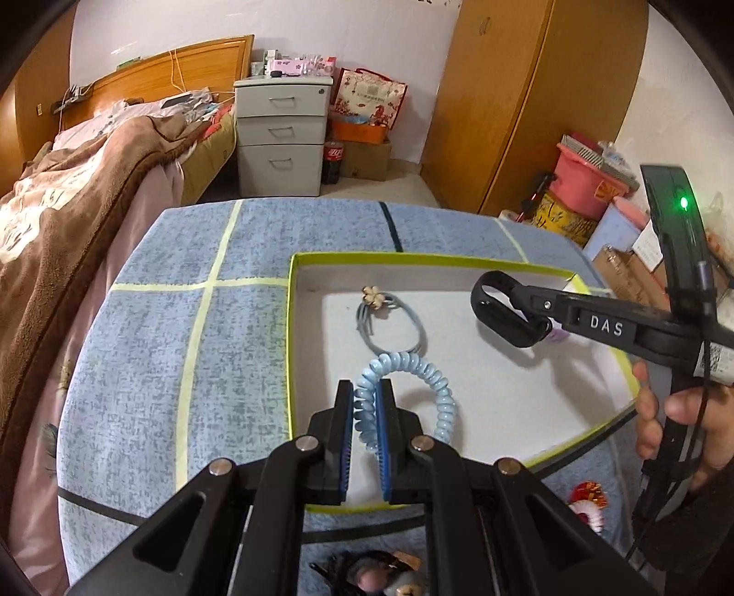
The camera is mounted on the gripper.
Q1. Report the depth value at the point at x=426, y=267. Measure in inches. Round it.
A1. 8 inches

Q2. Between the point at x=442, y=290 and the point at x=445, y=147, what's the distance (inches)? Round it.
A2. 53 inches

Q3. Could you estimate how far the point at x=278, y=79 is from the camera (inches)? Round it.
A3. 30 inches

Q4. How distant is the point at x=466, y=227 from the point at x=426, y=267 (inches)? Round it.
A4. 5 inches

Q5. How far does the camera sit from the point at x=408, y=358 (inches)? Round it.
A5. 5 inches

